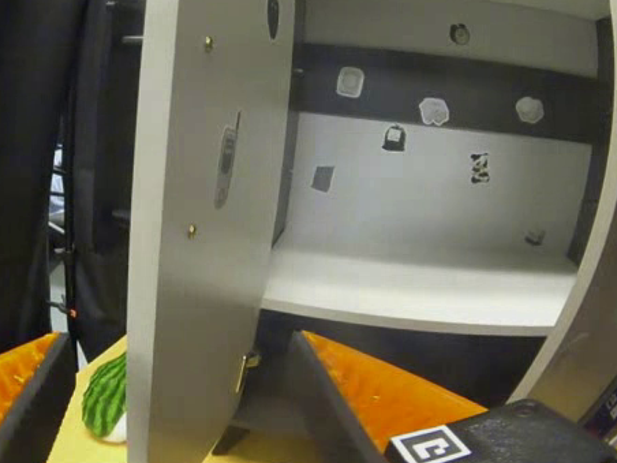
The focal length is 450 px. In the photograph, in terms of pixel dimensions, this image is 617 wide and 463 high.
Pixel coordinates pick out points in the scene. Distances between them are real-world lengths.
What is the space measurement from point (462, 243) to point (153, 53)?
0.630 metres

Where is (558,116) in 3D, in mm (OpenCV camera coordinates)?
(417, -174, 601)

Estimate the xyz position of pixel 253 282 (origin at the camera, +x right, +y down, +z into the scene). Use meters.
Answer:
(-0.047, 0.051, 0.382)

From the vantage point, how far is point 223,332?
32.0cm

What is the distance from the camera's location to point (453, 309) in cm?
45.2

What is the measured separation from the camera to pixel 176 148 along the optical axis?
0.168m

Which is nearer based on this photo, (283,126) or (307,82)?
(283,126)

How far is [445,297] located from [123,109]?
0.620 m

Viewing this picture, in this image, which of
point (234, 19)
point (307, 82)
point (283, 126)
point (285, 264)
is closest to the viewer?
point (234, 19)

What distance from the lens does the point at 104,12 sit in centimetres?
61.3

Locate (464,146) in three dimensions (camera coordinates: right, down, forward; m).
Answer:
(0.247, -0.133, 0.636)

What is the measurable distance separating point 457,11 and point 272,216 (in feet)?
1.553

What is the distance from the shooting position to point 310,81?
63.1 centimetres

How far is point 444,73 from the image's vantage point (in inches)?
23.77

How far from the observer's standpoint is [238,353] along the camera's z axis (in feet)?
1.294

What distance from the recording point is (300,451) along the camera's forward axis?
57.3 centimetres

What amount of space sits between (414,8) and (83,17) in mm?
577

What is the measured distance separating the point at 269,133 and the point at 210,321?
0.553ft

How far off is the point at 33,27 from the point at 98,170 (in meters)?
0.315

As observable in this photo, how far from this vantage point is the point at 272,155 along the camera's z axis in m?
0.354

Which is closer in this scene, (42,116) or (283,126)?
(283,126)

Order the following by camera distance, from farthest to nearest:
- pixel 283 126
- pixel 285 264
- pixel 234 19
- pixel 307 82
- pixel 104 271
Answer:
pixel 104 271, pixel 307 82, pixel 285 264, pixel 283 126, pixel 234 19
